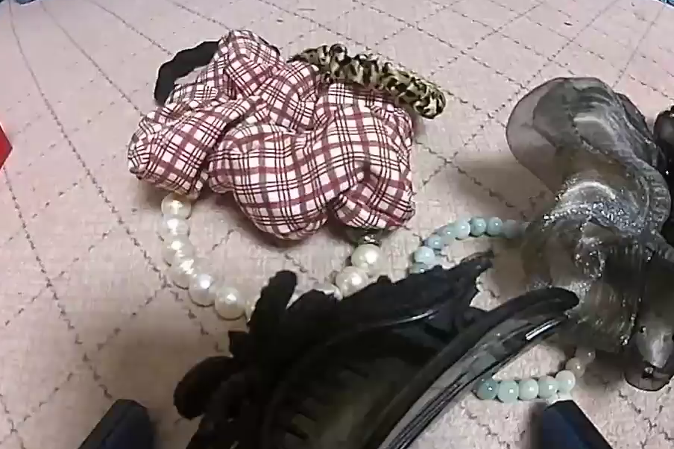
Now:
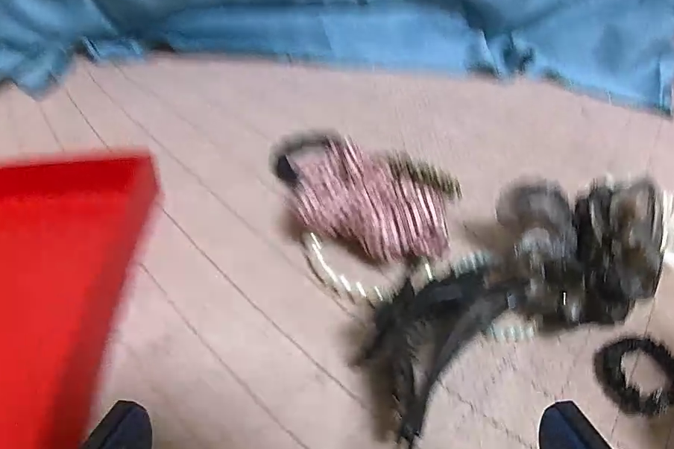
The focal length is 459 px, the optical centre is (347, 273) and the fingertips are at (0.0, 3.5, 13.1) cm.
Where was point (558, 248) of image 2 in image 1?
[633, 214]
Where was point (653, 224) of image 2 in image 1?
out of view
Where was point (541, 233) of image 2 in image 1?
[600, 182]
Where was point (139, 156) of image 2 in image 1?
out of view
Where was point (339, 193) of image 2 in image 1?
[208, 120]
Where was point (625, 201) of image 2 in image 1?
out of view
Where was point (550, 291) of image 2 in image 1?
[616, 301]
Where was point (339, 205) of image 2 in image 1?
[203, 141]
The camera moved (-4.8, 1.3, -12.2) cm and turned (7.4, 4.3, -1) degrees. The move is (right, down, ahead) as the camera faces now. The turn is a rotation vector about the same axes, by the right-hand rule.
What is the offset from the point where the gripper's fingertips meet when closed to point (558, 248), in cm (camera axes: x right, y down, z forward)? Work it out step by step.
Match in image 1: (633, 214)
Lens distortion: noticeable, but triangulation still works here
Without the rotation = (633, 214) rotated by (-7.4, -4.3, 1) degrees = (586, 279)
Shift in y = 279 - 248 = 31 px
Pixels from centre = 279 - 273 = 6 px
Depth = (focal length × move down - pixels from centre × move ahead) / shift = (459 × 1.3 - 6 × (-12.2)) / 31 = (596.7 - (-73.2)) / 31 = 669.9 / 31 = 21.6 cm
Right of the camera ≈ 10.8 cm
Down from the camera ≈ -1.3 cm
Offset = (right, down, depth) - fingertips = (10.8, -1.3, 21.6) - (0.0, 3.5, 13.1) = (10.8, -4.8, 8.5) cm
If I closed now, would that point be between the fingertips? no
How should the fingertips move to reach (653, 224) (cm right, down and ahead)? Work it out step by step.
Match in image 1: out of view, so can't triangulate
Depth by eye ≈ 21.0 cm
Right of the camera ≈ 16.8 cm
Down from the camera ≈ -2.7 cm
Offset = (right, down, depth) - fingertips = (16.8, -2.7, 21.0) - (0.0, 3.5, 13.1) = (16.8, -6.2, 7.9) cm
If I closed now, would that point be between the fingertips? no
